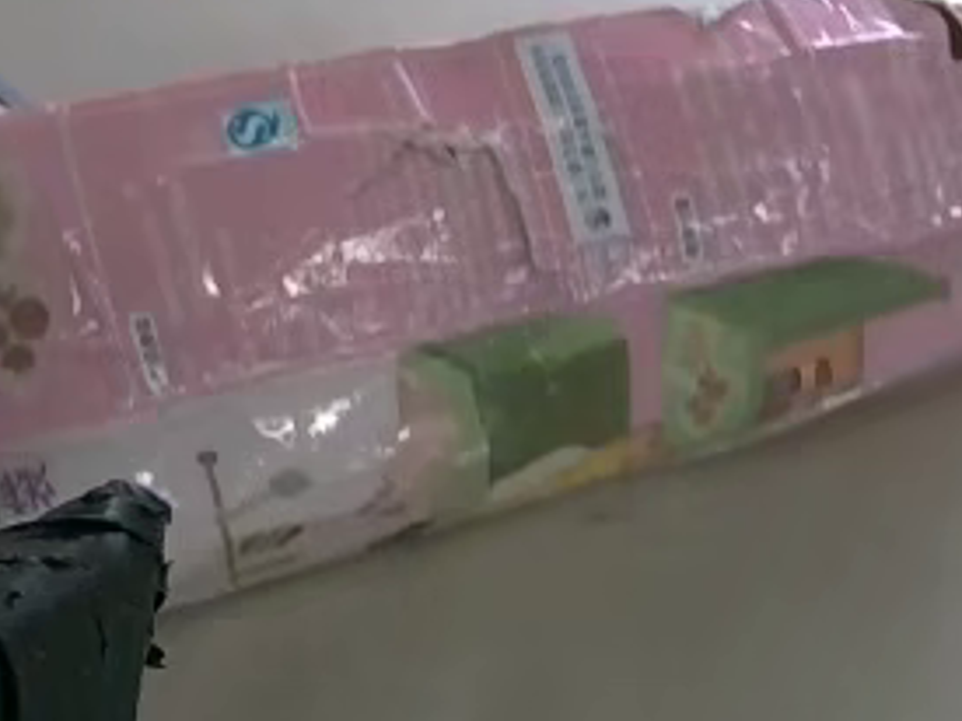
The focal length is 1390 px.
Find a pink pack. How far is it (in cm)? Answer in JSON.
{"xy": [358, 302], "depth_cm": 19.7}
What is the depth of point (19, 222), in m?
0.191
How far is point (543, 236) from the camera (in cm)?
20.4
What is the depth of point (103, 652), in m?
0.089
